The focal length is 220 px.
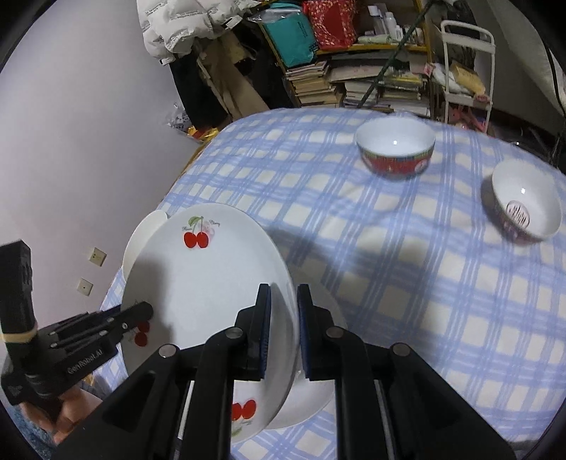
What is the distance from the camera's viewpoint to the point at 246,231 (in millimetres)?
152

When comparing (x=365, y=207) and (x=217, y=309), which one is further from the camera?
(x=365, y=207)

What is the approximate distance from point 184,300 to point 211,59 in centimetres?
105.9

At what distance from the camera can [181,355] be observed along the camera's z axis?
68 millimetres

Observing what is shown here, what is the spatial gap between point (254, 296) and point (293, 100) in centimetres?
111.4

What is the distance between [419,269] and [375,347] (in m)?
0.157

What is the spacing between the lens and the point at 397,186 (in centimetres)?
25.0

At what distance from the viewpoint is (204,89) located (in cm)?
84.0

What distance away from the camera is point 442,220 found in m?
0.196

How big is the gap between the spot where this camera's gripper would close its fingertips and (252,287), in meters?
0.031

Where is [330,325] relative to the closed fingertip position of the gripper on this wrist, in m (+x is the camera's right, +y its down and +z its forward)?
(0.019, 0.002, -0.043)

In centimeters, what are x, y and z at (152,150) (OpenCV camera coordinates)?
(-72.2, -46.7, 99.2)

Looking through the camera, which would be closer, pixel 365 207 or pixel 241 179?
pixel 365 207

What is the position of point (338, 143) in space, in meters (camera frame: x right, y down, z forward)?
(0.090, -0.148, 0.322)

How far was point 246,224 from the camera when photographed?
0.491 ft

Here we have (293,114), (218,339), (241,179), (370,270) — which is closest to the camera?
(218,339)

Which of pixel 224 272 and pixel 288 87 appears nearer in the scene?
pixel 224 272

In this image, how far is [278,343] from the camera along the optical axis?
11.8 centimetres

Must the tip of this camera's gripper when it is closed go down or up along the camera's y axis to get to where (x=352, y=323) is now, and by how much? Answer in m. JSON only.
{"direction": "down", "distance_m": 0.051}

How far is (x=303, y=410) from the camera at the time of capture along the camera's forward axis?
0.511 ft

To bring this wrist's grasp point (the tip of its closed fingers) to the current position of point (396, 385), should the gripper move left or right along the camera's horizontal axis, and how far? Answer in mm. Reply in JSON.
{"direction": "right", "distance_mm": 36}

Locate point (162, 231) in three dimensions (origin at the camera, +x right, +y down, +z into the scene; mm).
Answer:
(-113, -3, 184)

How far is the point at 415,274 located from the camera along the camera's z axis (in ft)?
0.619

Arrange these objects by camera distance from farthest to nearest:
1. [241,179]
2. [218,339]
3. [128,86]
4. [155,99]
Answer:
[155,99] → [128,86] → [241,179] → [218,339]

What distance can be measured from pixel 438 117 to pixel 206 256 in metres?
1.089

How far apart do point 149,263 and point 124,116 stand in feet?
3.698

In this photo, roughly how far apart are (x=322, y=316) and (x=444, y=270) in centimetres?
17.3
